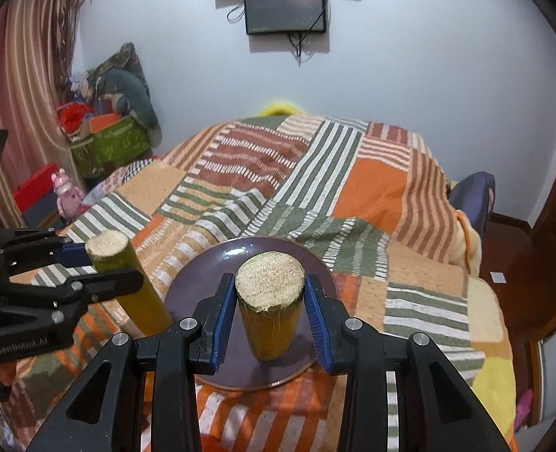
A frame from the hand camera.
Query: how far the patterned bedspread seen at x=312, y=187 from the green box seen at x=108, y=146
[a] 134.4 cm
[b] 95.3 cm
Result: [a]
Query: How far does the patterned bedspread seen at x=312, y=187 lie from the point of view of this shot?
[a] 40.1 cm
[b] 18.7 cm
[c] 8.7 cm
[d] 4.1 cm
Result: [a]
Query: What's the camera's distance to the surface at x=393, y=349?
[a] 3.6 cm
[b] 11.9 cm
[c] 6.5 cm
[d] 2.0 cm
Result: [c]
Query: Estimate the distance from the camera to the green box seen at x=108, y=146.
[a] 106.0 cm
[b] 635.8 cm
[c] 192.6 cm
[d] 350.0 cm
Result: [a]
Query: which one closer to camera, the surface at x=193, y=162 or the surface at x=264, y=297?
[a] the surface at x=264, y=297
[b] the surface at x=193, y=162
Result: [a]
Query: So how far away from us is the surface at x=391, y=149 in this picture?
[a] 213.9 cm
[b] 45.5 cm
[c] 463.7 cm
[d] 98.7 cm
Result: [b]
